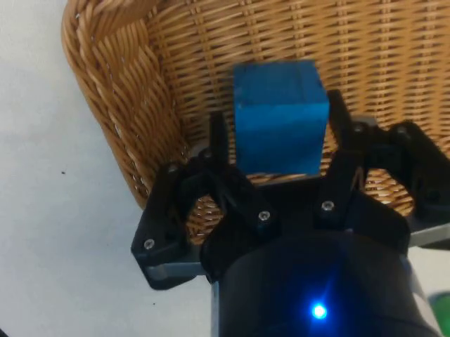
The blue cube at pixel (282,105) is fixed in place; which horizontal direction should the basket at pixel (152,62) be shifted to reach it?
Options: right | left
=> right
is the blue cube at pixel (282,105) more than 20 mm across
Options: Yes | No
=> Yes
